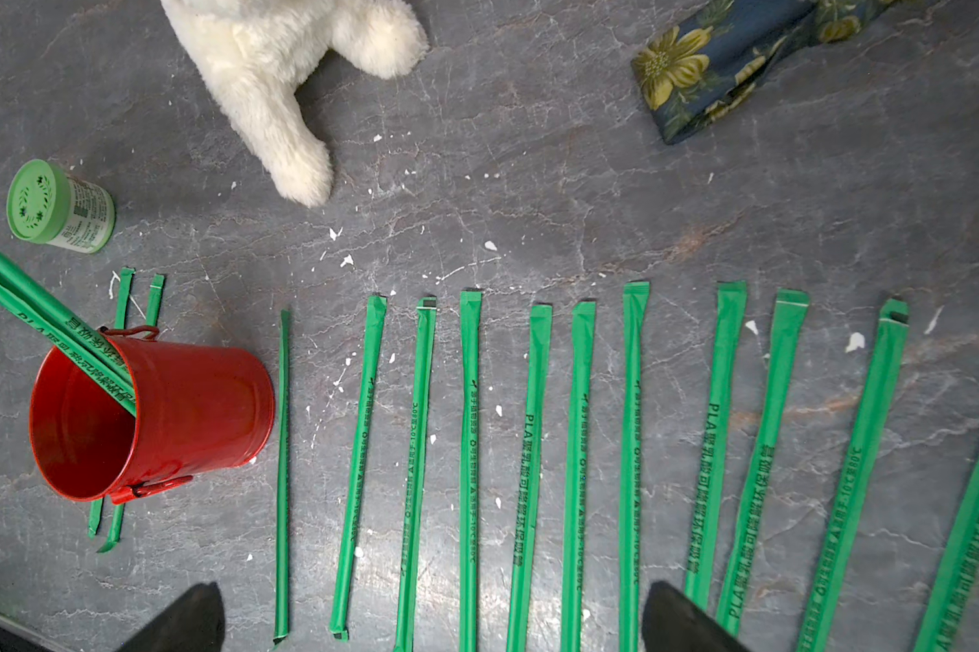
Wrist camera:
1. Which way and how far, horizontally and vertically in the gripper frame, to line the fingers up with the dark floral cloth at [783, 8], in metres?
It's 0.175 metres right and 0.137 metres up in the gripper's frame.
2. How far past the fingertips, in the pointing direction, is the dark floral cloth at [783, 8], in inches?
Approximately 8.4 inches.
